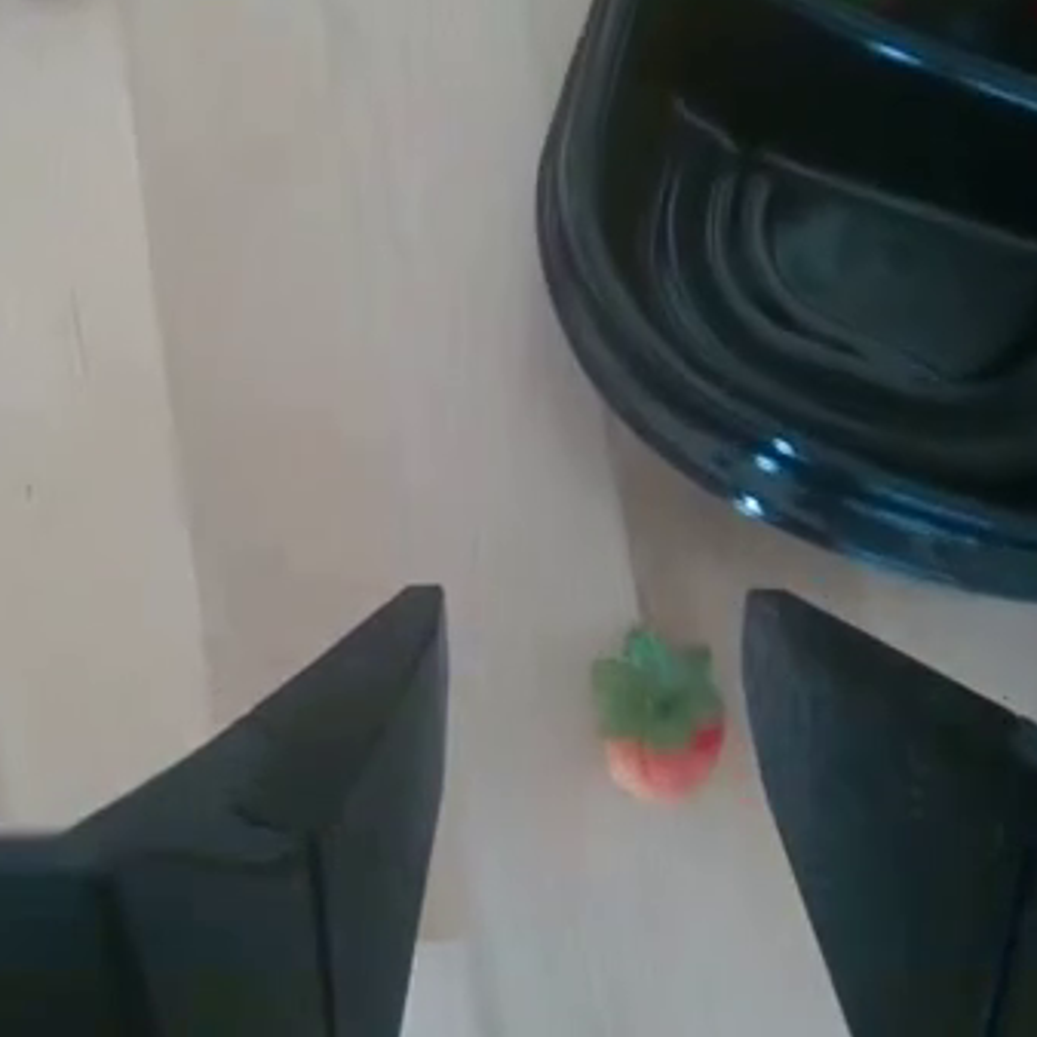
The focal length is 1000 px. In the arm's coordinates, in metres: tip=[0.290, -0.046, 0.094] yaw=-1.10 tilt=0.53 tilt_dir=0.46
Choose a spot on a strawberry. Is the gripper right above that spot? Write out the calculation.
Strawberry: at (661, 707)
Going straight down, the gripper lands at: (538, 664)
Gap right in the picture ~ 0.023 m
Gap up in the picture ~ -0.008 m
Picture right, in the arm's axes = (cos(yaw), sin(yaw)) = (cos(-1.10), sin(-1.10)) = (0.454, -0.891)
Picture up, in the arm's axes = (-sin(yaw), cos(yaw)) = (0.891, 0.454)
Move = gap right * picture right + gap up * picture up = 0.023 * (0.454, -0.891) + (-0.008) * (0.891, 0.454) = (0.003, -0.024) m
New position = tip + move = (0.290, -0.046) + (0.003, -0.024) = (0.293, -0.070) m
Length of the move = sqrt(0.003**2 + (-0.024)**2) = 0.024 m
Lined up (within 0.02 m)? 0.024 >= 0.02, so no
